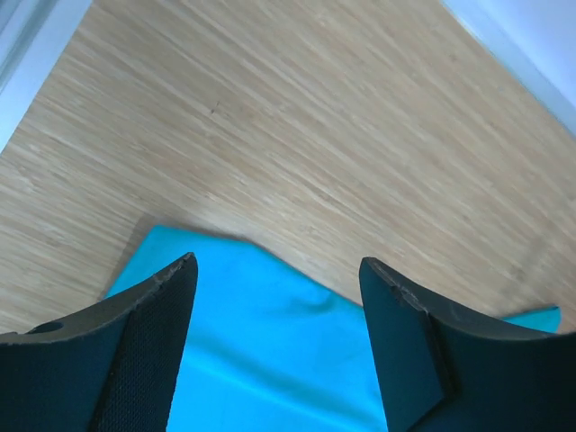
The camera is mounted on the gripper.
How far do I shift left or right to line up with the teal cloth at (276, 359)? Report lengths in centimeters. Tell me briefly. 0.8 centimeters left, approximately.
How far ahead along the tool axis is the teal cloth from the TCP? Report lengths in centimeters. Tell me briefly. Close to 3.0 centimeters.
